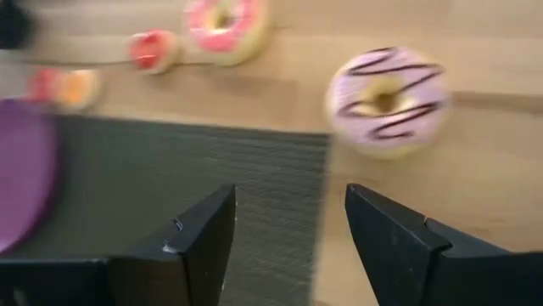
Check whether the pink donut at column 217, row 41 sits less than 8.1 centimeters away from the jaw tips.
No.
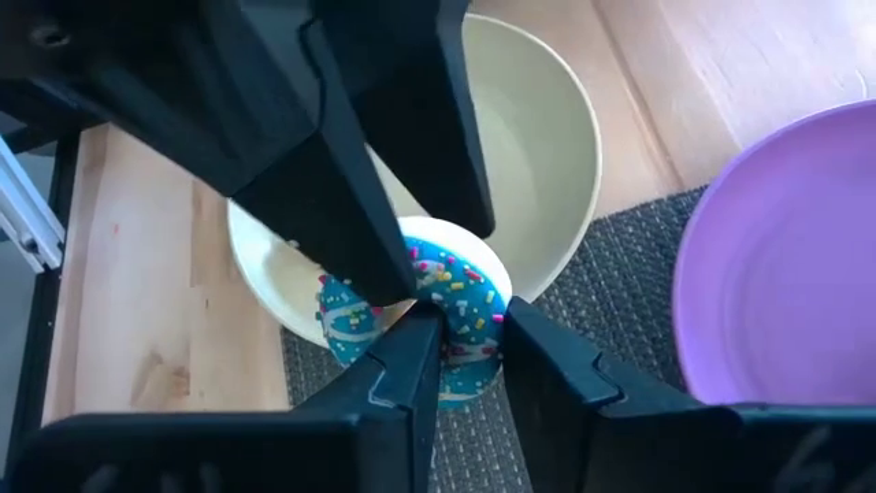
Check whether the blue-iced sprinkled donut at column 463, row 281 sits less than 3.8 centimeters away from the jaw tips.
Yes.
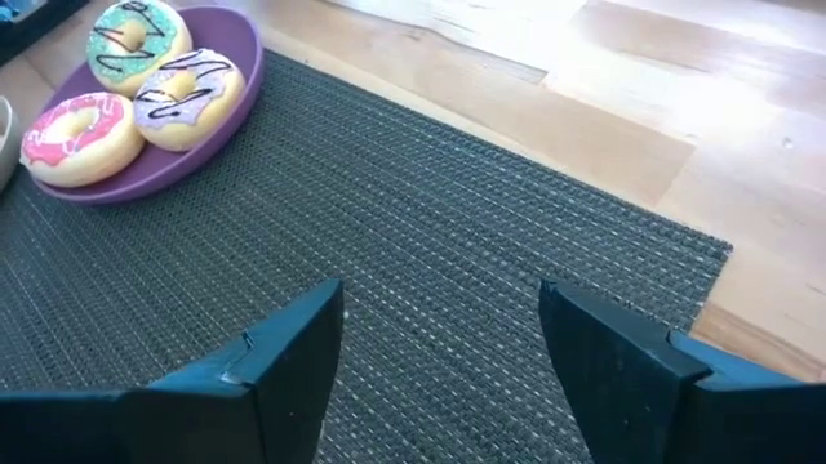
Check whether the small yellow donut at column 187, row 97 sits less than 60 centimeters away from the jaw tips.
Yes.
